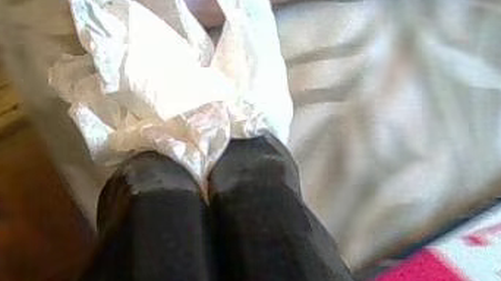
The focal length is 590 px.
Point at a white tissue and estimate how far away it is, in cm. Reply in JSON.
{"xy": [153, 87], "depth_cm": 9.2}
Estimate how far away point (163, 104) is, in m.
0.090
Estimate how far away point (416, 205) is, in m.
0.211
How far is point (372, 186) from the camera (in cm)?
21.4
